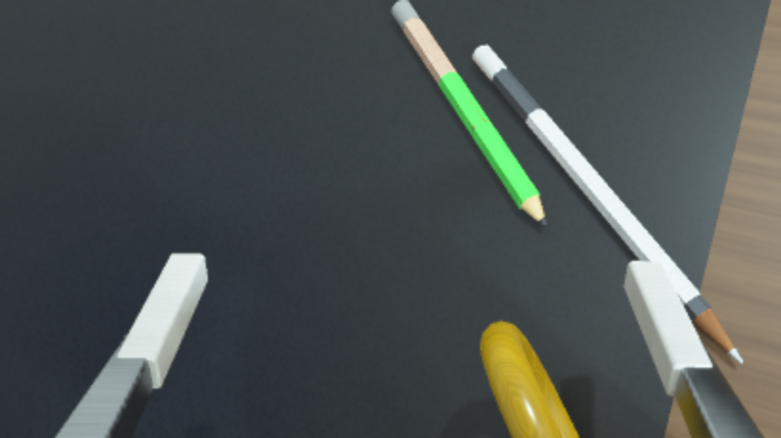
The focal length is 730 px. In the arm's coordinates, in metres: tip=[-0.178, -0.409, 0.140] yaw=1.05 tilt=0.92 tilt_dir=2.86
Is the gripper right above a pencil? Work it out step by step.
Pencil: pixel (600, 195)
Going straight down, the gripper lands at: (477, 323)
Gap right in the picture ≈ 0.042 m
Gap up in the picture ≈ 0.038 m
Picture right, in the arm's axes = (cos(yaw), sin(yaw)) = (cos(1.05), sin(1.05)) = (0.498, 0.867)
Picture up, in the arm's axes = (-sin(yaw), cos(yaw)) = (-0.867, 0.498)
Move = gap right * picture right + gap up * picture up = 0.042 * (0.498, 0.867) + 0.038 * (-0.867, 0.498) = (-0.012, 0.055) m
Target = tip + move = (-0.178, -0.409) + (-0.012, 0.055) = (-0.190, -0.354) m
Length of the move = sqrt((-0.012)^2 + 0.055^2) = 0.056 m
Lined up (within 0.02 m)? 0.056 >= 0.02, so no
